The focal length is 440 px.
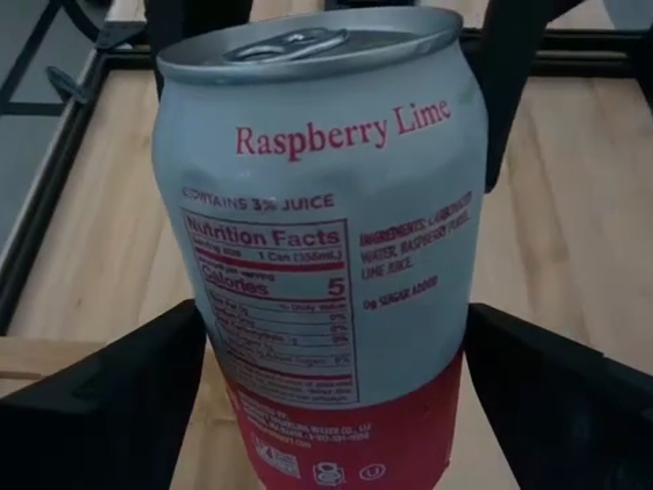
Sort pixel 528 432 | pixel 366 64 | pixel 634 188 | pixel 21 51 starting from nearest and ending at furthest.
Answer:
pixel 366 64 < pixel 528 432 < pixel 634 188 < pixel 21 51

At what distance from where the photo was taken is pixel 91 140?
537mm

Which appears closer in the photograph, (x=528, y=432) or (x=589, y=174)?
(x=528, y=432)

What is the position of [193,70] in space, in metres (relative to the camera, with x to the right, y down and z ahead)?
(-0.020, -0.026, 0.064)

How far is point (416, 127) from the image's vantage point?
64mm

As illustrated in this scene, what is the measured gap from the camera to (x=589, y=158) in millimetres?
541

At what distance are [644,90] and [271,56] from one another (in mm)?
699

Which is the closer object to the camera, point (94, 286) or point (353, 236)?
point (353, 236)

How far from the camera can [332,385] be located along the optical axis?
0.080 m

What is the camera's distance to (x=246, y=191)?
0.063 m

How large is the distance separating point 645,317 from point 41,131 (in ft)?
6.228

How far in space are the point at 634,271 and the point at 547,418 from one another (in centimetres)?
48.0

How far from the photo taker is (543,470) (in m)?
0.080

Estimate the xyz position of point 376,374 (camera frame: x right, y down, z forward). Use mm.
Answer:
(9, 23, 80)

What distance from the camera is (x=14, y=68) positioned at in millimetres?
1785

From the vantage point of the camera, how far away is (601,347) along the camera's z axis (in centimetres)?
42.7

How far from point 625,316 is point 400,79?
482mm

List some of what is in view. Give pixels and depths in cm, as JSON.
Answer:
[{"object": "can", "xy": [329, 233], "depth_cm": 6.4}]
